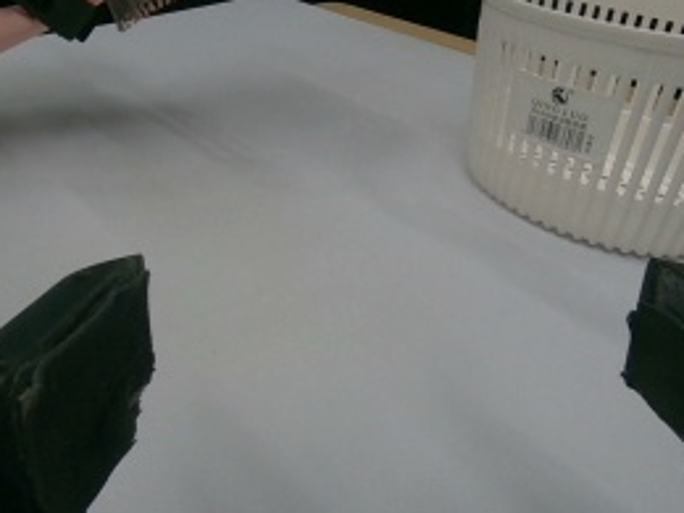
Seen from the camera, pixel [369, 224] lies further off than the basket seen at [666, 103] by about 0.062 metres.
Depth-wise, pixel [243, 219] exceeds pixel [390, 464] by 0.110 metres.
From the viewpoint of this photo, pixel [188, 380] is 0.204 metres away.
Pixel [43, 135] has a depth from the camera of 0.360 metres.
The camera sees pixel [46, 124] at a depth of 0.372 metres.
